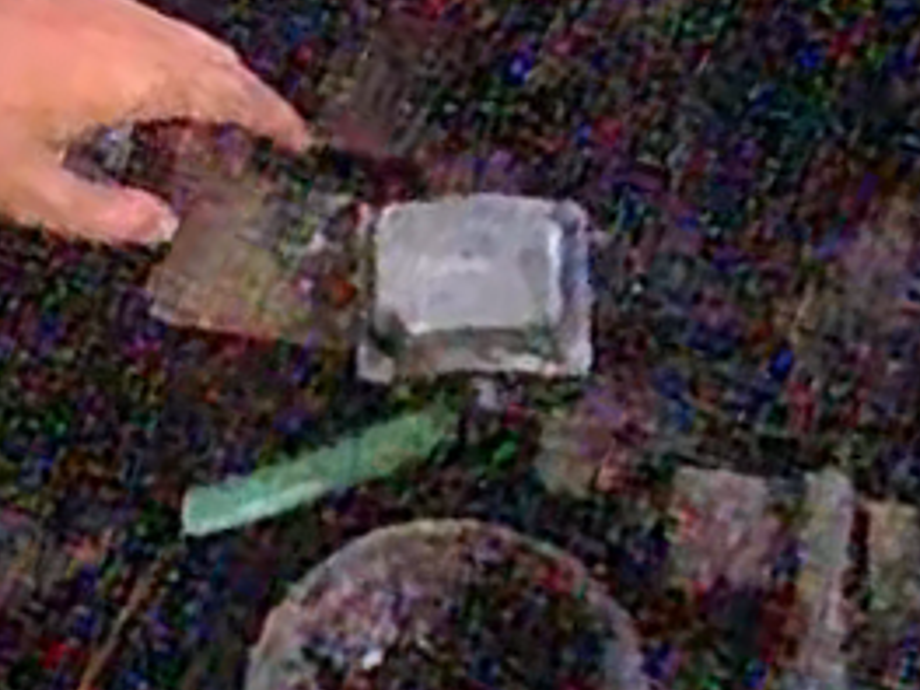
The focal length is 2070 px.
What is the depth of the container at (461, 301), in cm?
77.1
